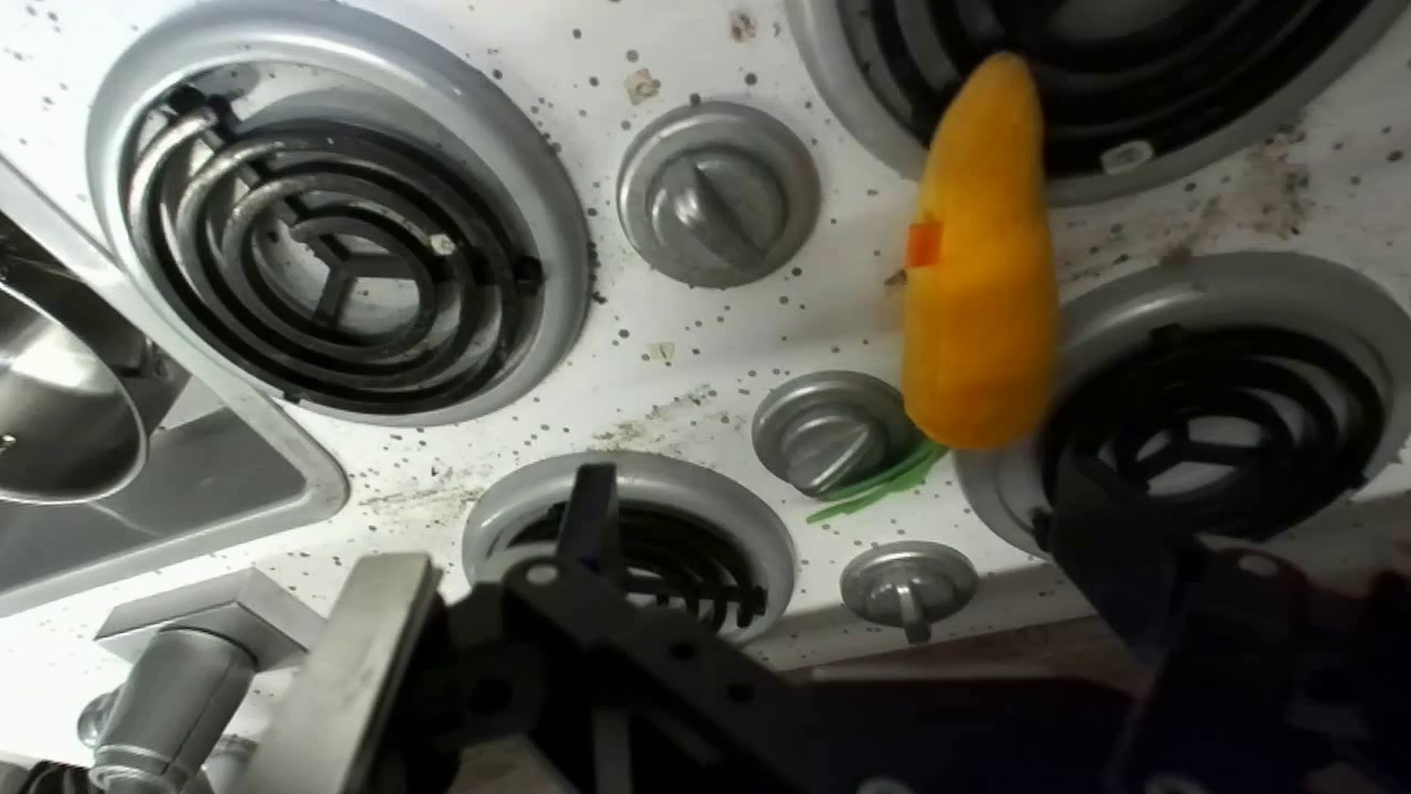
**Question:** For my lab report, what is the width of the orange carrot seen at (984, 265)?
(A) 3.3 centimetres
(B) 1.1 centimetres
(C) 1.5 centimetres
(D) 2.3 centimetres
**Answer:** A

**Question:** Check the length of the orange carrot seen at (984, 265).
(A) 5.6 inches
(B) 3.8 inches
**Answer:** B

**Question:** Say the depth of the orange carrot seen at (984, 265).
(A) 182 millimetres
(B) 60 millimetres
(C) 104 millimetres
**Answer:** A

